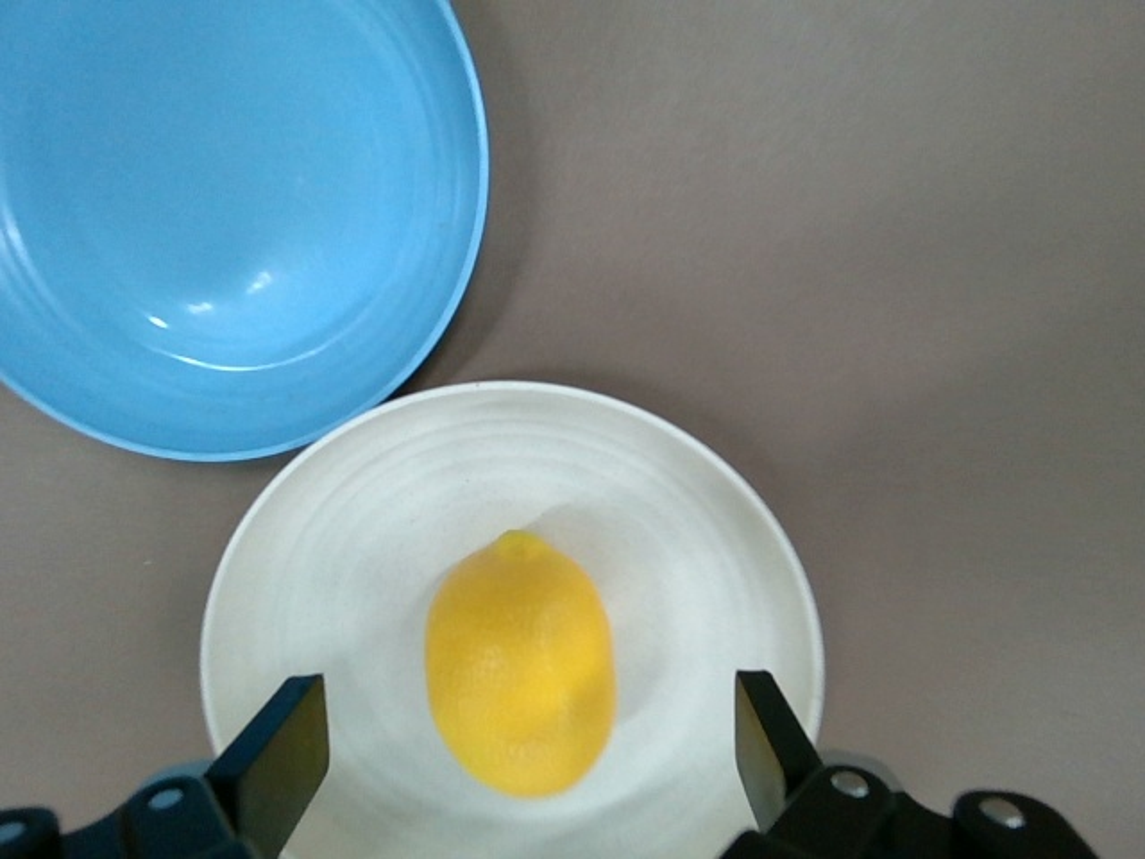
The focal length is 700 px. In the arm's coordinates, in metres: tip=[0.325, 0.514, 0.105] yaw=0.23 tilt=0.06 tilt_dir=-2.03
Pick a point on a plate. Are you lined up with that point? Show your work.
Plate: pixel (340, 555)
Spot straight below the gripper: (547, 598)
Error right in the picture ≈ -0.077 m
Error up in the picture ≈ 0.002 m
Picture right, in the arm's axes = (cos(yaw), sin(yaw)) = (cos(0.23), sin(0.23)) = (0.974, 0.228)
Picture up, in the arm's axes = (-sin(yaw), cos(yaw)) = (-0.228, 0.974)
Move = error right × picture right + error up × picture up = -0.077 × (0.974, 0.228) + 0.002 × (-0.228, 0.974) = (-0.075, -0.016) m
New position = tip + move = (0.325, 0.514) + (-0.075, -0.016) = (0.250, 0.498) m
Length of the move = √((-0.075)² + (-0.016)²) = 0.077 m
Lined up (within 0.02 m)? 0.077 ≥ 0.02, so no
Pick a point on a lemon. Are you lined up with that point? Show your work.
Lemon: pixel (519, 639)
Spot straight below the gripper: (547, 598)
Error right in the picture ≈ -0.007 m
Error up in the picture ≈ -0.010 m
Picture right, in the arm's axes = (cos(yaw), sin(yaw)) = (cos(0.23), sin(0.23)) = (0.974, 0.228)
Picture up, in the arm's axes = (-sin(yaw), cos(yaw)) = (-0.228, 0.974)
Move = error right × picture right + error up × picture up = -0.007 × (0.974, 0.228) + (-0.010) × (-0.228, 0.974) = (-0.005, -0.011) m
New position = tip + move = (0.325, 0.514) + (-0.005, -0.011) = (0.320, 0.503) m
Length of the move = √((-0.005)² + (-0.011)²) = 0.012 m
Lined up (within 0.02 m)? 0.012 < 0.02, so yes
